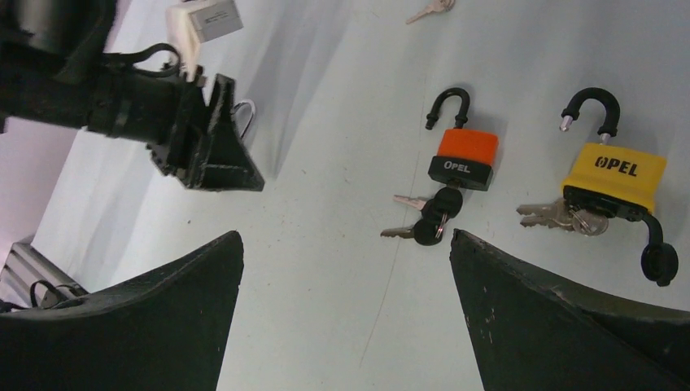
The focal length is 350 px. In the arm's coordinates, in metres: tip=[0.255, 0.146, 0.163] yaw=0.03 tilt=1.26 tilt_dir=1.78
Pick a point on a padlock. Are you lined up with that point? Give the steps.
Padlock: pixel (460, 167)
Where the gripper would land, going straight down: (440, 272)
Error right in the picture ≈ 0.028 m
Error up in the picture ≈ 0.073 m
Picture right, in the arm's axes = (cos(yaw), sin(yaw)) = (cos(0.03), sin(0.03)) = (1.000, 0.030)
Picture up, in the arm's axes = (-sin(yaw), cos(yaw)) = (-0.030, 1.000)
Move = error right · picture right + error up · picture up = 0.028 · (1.000, 0.030) + 0.073 · (-0.030, 1.000) = (0.026, 0.074) m
Goal = tip + move = (0.255, 0.146) + (0.026, 0.074) = (0.281, 0.220) m
Length of the move = √(0.026² + 0.074²) = 0.078 m
Lined up (within 0.02 m)? 0.078 ≥ 0.02, so no
